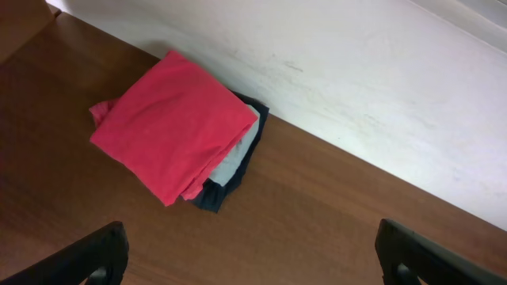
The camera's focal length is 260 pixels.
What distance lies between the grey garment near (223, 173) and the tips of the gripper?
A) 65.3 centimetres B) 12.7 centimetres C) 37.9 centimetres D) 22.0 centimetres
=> C
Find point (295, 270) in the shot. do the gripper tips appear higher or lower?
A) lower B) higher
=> B
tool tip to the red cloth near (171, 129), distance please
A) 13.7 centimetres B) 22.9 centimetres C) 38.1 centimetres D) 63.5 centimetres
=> C
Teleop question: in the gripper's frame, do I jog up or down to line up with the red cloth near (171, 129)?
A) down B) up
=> A
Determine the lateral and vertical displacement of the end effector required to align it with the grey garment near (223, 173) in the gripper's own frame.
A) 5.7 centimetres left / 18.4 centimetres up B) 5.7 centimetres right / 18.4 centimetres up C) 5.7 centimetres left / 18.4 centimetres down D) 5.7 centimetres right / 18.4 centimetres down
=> C
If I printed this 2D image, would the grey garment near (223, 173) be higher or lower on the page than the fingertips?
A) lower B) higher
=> B
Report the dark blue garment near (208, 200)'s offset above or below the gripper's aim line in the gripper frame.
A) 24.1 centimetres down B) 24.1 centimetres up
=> A
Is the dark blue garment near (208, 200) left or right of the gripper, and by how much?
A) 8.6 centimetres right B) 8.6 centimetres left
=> B
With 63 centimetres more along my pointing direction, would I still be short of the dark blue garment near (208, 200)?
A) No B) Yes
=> A
